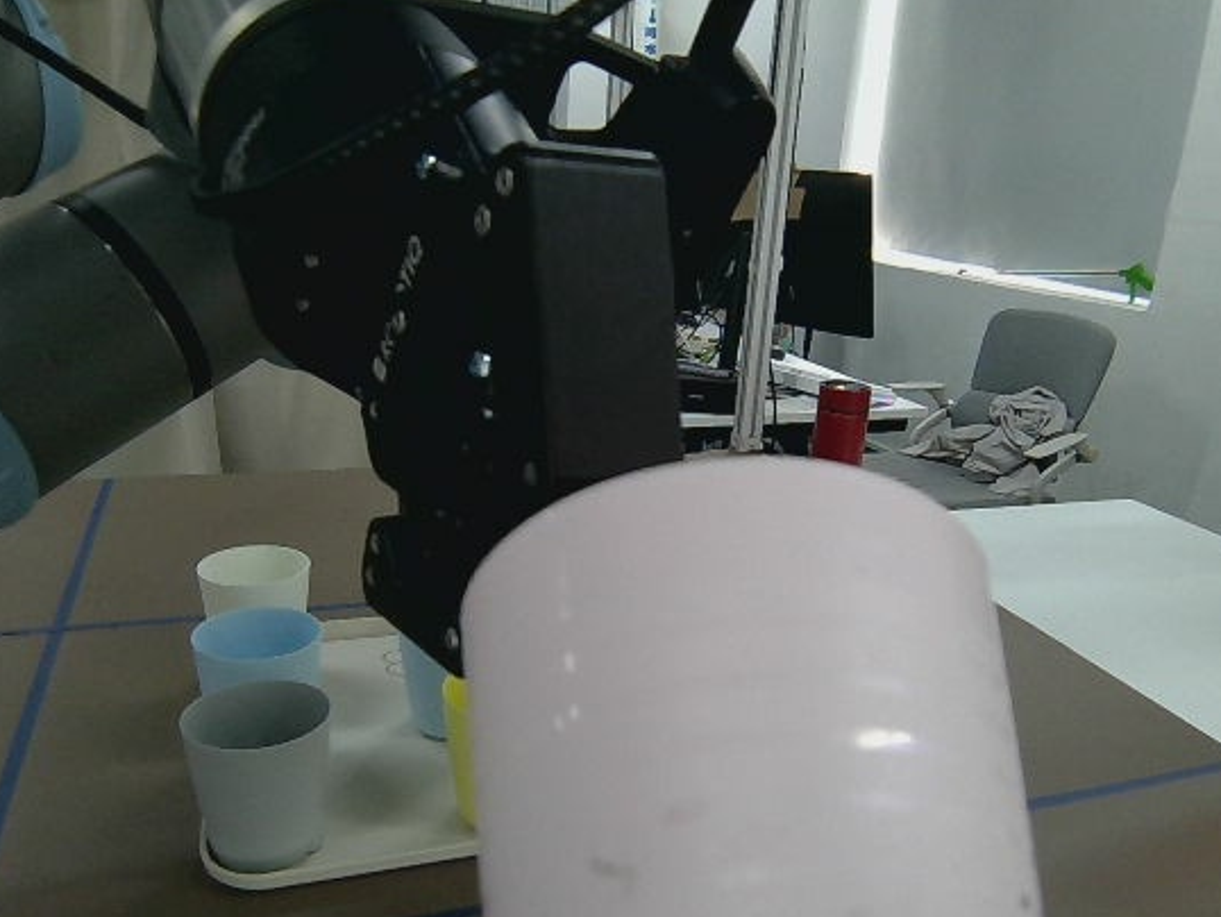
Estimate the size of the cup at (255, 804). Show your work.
Real size ~ 10.0 cm
Opposite edges: (255, 684), (255, 870)
Apparent size = 870 - 684 = 186 px
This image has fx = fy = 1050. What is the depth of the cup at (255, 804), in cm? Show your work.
Distance = focal length * real size / apparent size = 1050 * 10.0 / 186 = 56.5 cm
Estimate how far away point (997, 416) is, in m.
2.99
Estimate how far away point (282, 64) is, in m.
0.28
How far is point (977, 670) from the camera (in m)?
0.15
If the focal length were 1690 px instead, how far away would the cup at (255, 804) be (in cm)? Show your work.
Distance = focal length * real size / apparent size = 1690 * 10.0 / 186 = 90.9 cm
